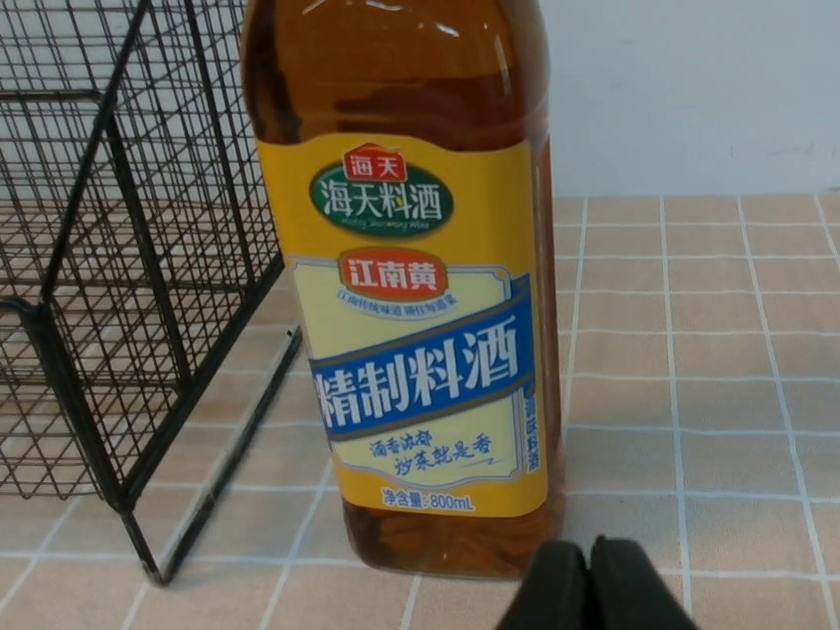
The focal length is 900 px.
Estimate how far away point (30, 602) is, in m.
0.324
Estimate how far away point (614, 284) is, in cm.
50.2
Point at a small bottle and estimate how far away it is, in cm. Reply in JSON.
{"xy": [396, 85], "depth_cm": 22.4}
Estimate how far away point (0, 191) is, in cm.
62.0
